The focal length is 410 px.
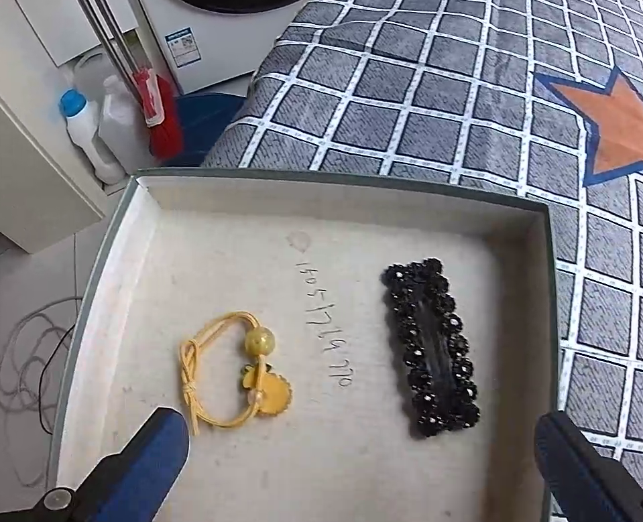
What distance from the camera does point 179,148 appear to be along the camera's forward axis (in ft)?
2.844

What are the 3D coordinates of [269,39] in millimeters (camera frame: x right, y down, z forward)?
(-147, -583, 976)

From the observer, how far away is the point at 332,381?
0.587 ft

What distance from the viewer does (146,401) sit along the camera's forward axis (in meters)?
0.185

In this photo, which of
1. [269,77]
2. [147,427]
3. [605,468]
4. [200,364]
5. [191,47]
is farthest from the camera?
[191,47]

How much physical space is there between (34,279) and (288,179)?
104.3 cm

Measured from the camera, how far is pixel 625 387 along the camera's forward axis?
16.3 centimetres

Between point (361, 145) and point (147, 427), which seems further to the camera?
point (361, 145)

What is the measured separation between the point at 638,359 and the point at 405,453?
0.447 feet

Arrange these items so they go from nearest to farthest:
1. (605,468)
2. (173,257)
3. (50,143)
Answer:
(605,468)
(173,257)
(50,143)

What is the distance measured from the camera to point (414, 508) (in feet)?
0.497

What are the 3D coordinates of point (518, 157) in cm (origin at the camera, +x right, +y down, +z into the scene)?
(11.8, -6.6, 22.7)

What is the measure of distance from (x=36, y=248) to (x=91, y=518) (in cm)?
115.4

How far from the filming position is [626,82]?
25.6cm

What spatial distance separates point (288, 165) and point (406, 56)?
12.3 centimetres

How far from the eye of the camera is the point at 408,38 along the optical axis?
0.900 feet

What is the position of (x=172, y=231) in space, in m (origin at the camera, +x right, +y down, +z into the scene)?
(-0.085, -0.018, 0.226)

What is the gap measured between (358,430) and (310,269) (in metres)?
0.080

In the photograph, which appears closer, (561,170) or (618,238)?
(618,238)

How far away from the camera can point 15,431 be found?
744mm

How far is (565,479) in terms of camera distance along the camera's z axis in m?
0.076

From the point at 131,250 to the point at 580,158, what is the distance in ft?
0.905

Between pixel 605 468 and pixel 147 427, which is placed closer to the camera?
pixel 605 468
